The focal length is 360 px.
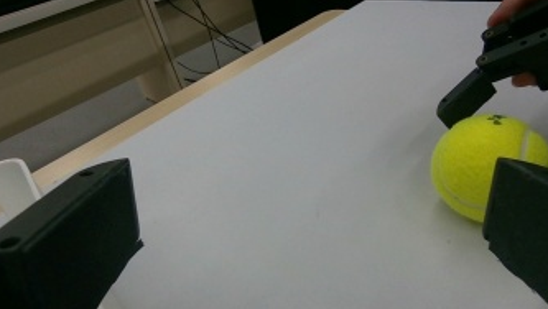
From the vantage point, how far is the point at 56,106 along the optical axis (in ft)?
4.708

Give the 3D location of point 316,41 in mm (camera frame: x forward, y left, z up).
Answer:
(577, -70, 184)

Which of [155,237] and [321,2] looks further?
[321,2]

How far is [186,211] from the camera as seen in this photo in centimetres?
31.0

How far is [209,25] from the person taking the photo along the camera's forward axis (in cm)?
163.3

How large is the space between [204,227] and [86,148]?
11.62 inches

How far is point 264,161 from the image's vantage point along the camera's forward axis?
13.51 inches

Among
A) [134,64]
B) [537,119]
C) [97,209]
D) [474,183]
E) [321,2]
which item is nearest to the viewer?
[97,209]

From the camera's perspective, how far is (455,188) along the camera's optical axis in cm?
21.1

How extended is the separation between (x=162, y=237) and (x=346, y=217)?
0.147 meters

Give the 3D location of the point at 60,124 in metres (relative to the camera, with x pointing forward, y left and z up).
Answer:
(2.000, 1.191, 0.170)

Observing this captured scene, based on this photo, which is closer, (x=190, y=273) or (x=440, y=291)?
(x=440, y=291)

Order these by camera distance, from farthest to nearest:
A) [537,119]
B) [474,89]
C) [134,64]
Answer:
[134,64] → [537,119] → [474,89]

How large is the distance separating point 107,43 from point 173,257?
4.633 ft

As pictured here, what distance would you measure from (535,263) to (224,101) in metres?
0.422

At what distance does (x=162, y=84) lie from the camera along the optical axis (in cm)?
166.1

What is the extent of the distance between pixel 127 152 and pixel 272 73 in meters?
0.223

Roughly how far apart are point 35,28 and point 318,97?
4.330 feet

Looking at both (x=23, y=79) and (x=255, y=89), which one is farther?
(x=23, y=79)

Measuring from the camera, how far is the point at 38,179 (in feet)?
1.494

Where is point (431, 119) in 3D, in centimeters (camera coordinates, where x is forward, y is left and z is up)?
(34.4, -15.4, 3.5)

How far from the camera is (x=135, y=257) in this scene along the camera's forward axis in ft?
0.912

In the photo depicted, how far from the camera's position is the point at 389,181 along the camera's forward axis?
0.945 ft
